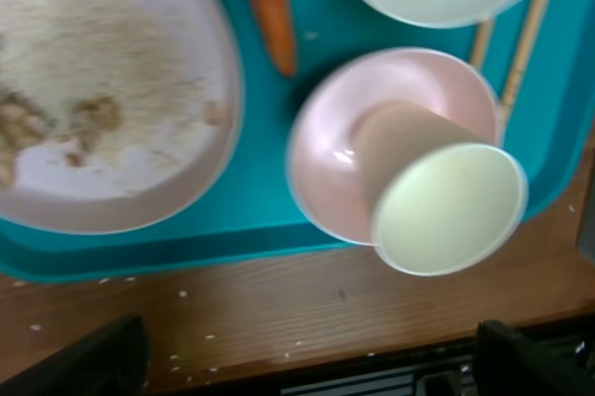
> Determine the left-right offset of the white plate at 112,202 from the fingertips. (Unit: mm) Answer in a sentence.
The arm's lateral step to align the jaws with the white plate at 112,202 is 129 millimetres to the left.
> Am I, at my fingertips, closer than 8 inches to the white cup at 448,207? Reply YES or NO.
YES
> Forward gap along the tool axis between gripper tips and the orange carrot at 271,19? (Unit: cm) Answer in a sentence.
Counting only the direction the gripper points, the orange carrot at 271,19 is ahead of the jaw tips by 14.9 centimetres.
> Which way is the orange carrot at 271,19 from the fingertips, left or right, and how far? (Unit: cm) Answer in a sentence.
The off-center distance of the orange carrot at 271,19 from the gripper centerline is 2.0 centimetres to the left.
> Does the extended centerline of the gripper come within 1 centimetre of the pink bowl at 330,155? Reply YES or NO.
NO
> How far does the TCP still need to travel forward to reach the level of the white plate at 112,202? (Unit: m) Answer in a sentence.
In the pointing direction, the distance still to close between the jaws and the white plate at 112,202 is 0.157 metres.
